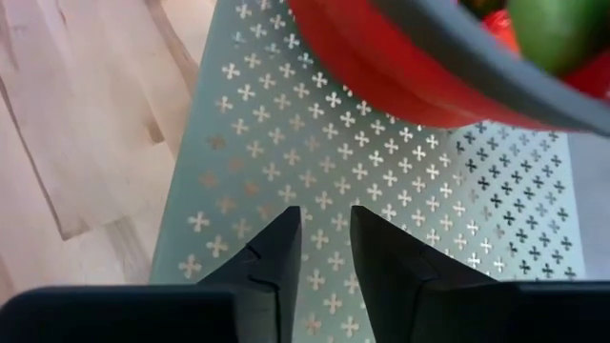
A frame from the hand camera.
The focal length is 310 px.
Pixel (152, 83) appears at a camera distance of 26 centimeters.
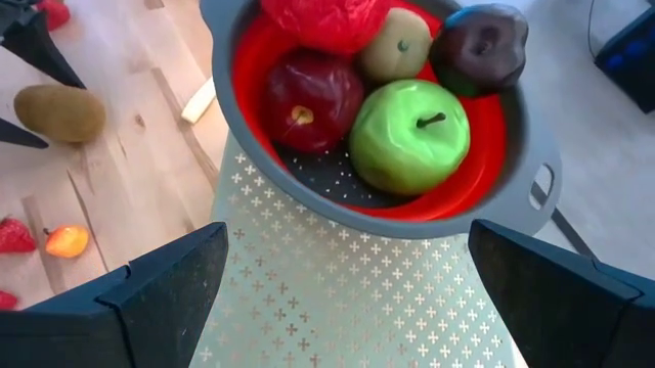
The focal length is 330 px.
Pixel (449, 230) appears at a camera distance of 16 centimeters.
